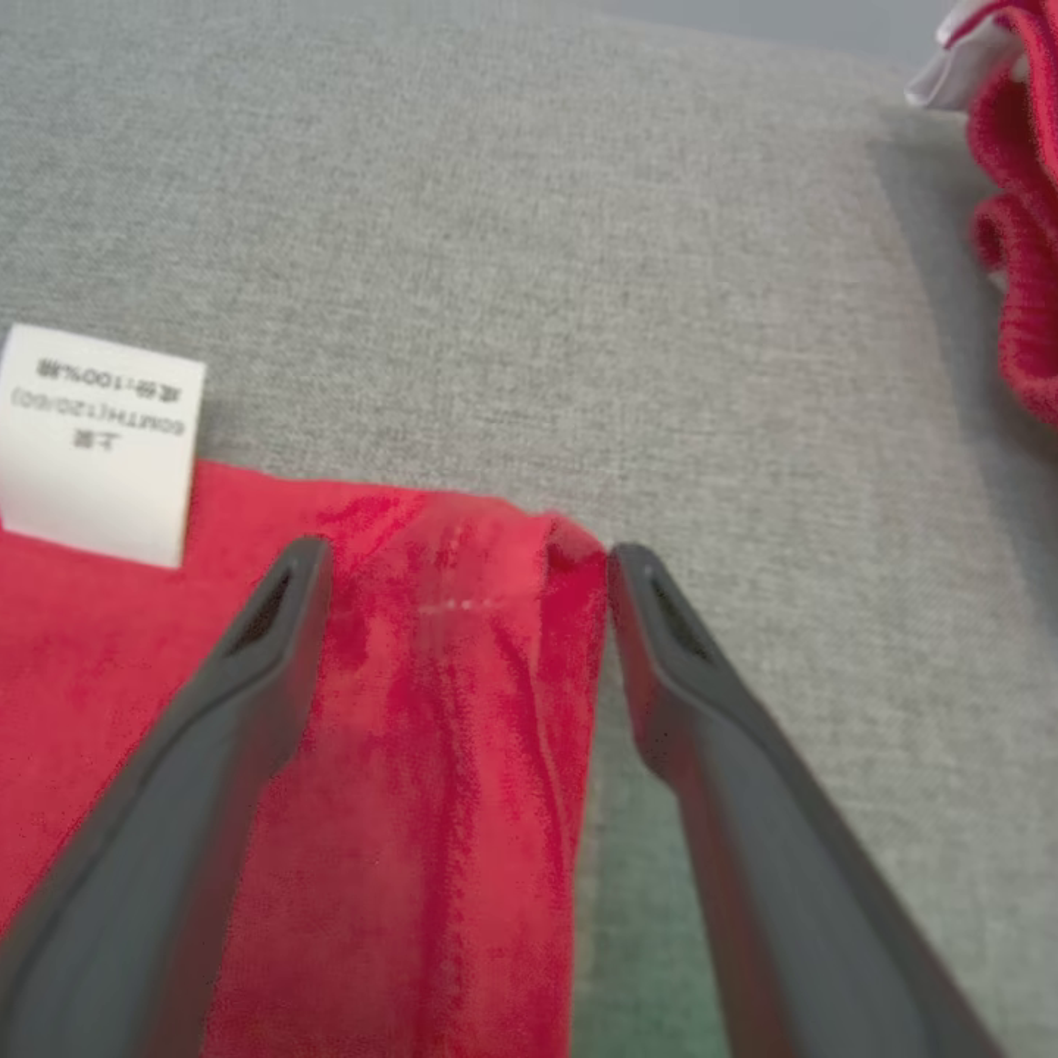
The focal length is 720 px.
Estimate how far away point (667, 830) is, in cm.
9.6
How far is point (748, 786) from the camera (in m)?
0.070
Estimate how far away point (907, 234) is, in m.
0.159
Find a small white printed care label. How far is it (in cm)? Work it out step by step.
Position in the image: (91, 420)
Edges: (71, 548), (113, 343)
Span in pixels = sqrt((113 - 71)^2 + (548 - 343)^2) = 209 px
Physical span: about 2.9 cm
Distance from the camera = focal length * physical span / span in pixels = 720 * 2.9 / 209 = 10.0 cm
